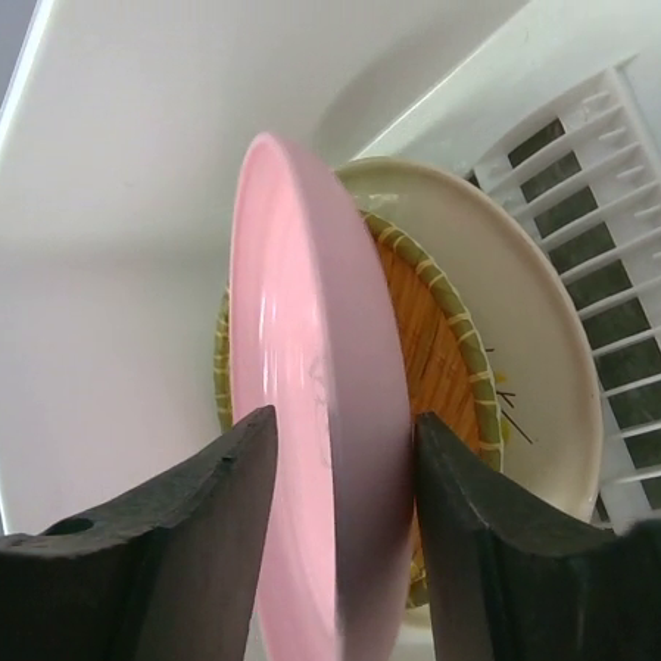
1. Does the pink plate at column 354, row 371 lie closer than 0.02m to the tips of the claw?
No.
